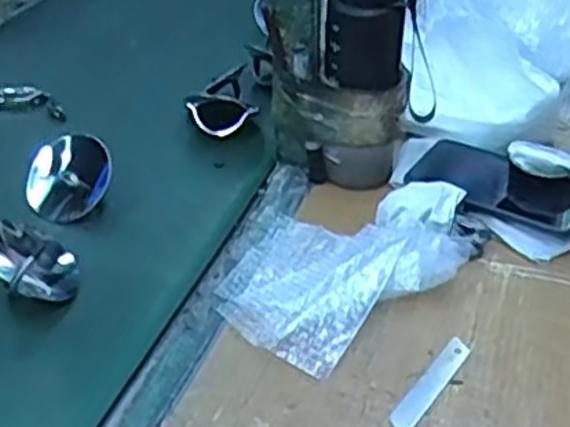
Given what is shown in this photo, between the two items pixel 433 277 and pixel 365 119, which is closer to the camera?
pixel 433 277

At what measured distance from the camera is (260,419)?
1.808 ft

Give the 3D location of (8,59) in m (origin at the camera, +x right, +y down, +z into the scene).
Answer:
(-0.368, -0.205, 1.103)

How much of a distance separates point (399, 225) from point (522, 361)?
0.497 ft

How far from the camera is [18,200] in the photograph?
30.60 inches

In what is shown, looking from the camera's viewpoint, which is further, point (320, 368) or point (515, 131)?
point (515, 131)

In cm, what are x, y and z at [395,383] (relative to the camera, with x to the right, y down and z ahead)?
(7.8, 12.0, 57.7)

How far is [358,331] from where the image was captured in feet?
2.011

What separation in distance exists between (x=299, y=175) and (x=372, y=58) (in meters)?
0.143

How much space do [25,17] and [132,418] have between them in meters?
0.887

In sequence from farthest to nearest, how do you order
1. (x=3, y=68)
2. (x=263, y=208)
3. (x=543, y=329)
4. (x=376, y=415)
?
(x=3, y=68), (x=263, y=208), (x=543, y=329), (x=376, y=415)

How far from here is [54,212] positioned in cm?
76.2

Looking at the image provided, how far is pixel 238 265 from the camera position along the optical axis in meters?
0.689

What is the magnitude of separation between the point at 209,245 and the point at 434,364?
227mm

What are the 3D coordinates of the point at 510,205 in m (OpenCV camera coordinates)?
(0.213, -0.007, 0.770)

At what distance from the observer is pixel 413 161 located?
81.7cm

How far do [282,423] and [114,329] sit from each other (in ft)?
0.523

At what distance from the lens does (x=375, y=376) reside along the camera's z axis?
584 mm

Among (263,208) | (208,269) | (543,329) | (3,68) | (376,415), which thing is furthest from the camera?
(3,68)

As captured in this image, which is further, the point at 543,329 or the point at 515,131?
the point at 515,131

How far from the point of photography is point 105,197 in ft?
2.578

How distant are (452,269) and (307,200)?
6.89 inches

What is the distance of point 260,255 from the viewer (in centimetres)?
69.7
